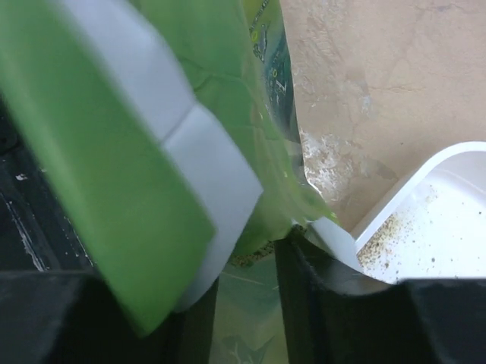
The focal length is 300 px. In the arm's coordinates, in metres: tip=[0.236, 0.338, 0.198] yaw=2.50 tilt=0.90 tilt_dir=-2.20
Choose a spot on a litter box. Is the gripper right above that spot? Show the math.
Litter box: pixel (424, 231)
Going straight down, the gripper lands at: (246, 222)
Gap right in the image ≈ 0.192 m
Gap up in the image ≈ -0.028 m
Image right, in the arm's axes = (cos(yaw), sin(yaw)) = (cos(2.50), sin(2.50)) = (-0.801, 0.598)
Image up, in the arm's axes = (-sin(yaw), cos(yaw)) = (-0.598, -0.801)
Move = gap right · image right + gap up · image up = 0.192 · (-0.801, 0.598) + (-0.028) · (-0.598, -0.801) = (-0.137, 0.137) m
Target = tip + move = (0.236, 0.338) + (-0.137, 0.137) = (0.099, 0.475) m
Distance to move = √((-0.137)² + 0.137²) = 0.194 m
Lined up (within 0.02 m)? 0.194 ≥ 0.02, so no
